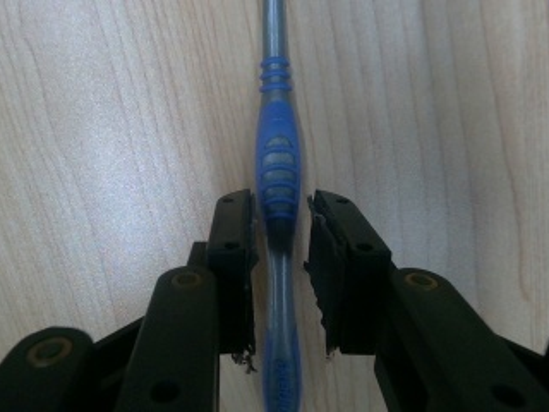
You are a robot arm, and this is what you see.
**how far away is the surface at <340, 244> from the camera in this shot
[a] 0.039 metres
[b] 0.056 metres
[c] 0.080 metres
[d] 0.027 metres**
[c] 0.080 metres

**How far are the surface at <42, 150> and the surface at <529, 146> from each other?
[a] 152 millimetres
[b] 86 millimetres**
[a] 152 millimetres

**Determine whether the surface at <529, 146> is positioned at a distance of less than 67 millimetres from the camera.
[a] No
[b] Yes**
[a] No

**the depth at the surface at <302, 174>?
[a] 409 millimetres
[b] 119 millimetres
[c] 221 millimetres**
[b] 119 millimetres

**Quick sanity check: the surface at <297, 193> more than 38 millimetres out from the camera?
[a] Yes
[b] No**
[a] Yes

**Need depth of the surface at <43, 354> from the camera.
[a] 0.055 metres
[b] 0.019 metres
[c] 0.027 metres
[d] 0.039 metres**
[a] 0.055 metres

